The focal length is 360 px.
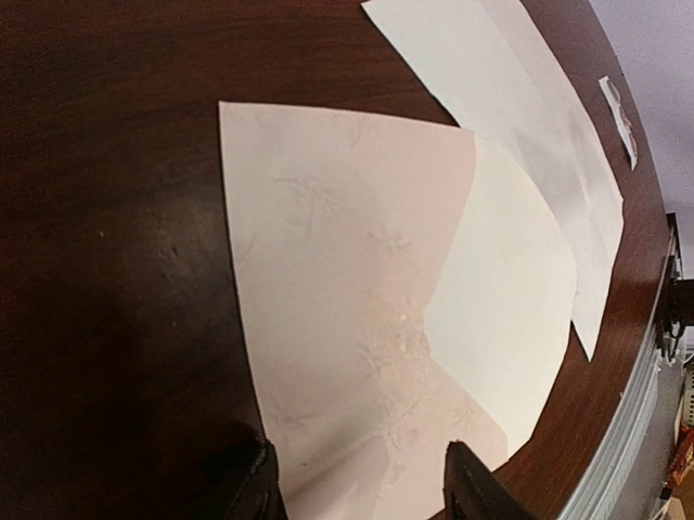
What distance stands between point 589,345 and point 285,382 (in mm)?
218

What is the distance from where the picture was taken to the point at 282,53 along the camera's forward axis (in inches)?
4.19

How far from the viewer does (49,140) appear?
6.8cm

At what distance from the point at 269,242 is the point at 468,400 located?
0.336ft

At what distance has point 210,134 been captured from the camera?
93 mm

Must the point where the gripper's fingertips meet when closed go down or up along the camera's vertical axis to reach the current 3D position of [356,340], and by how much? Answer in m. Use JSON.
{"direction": "up", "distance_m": 0.031}

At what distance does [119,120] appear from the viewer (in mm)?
79

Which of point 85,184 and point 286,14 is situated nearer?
point 85,184

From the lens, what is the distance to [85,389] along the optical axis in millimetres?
70

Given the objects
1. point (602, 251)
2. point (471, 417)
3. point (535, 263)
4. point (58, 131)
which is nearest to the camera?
point (58, 131)

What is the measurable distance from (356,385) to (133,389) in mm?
67

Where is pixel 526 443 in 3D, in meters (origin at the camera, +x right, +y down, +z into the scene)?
(0.092, 0.093, 0.167)

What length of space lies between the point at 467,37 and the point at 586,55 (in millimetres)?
262

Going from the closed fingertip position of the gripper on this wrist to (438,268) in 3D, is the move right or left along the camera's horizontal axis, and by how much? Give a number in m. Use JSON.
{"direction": "right", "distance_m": 0.030}

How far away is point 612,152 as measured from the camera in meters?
0.29

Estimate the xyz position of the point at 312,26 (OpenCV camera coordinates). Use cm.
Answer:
(-1.6, -9.0, 11.4)

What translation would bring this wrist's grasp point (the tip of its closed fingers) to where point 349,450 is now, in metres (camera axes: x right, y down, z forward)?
(-0.003, 0.006, 0.016)

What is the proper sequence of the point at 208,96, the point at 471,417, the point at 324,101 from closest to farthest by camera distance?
the point at 208,96, the point at 324,101, the point at 471,417

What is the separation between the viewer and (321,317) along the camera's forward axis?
10.8 centimetres

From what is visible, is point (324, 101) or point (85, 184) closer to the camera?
point (85, 184)

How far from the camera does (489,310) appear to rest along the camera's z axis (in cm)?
15.0

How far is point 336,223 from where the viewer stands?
113mm

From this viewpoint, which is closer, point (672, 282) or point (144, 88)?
point (144, 88)

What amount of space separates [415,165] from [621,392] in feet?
1.00

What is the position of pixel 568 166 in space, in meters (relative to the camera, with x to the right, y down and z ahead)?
(0.148, -0.073, 0.218)

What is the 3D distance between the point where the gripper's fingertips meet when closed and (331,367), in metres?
0.03

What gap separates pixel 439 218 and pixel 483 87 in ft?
0.29
